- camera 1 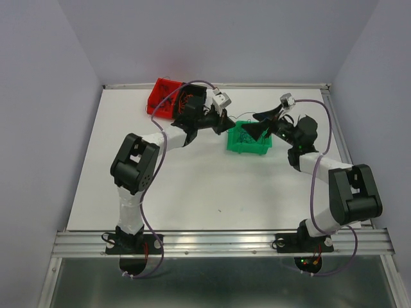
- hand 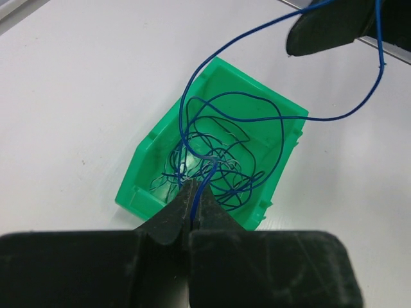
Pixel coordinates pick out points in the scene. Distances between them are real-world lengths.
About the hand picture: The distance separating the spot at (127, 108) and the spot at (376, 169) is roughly 35.2 cm.
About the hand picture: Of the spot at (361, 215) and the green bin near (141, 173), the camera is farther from the spot at (361, 215).
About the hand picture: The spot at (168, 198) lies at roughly 26.8 cm from the camera.
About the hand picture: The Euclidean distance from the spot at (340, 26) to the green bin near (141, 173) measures 18.4 cm.
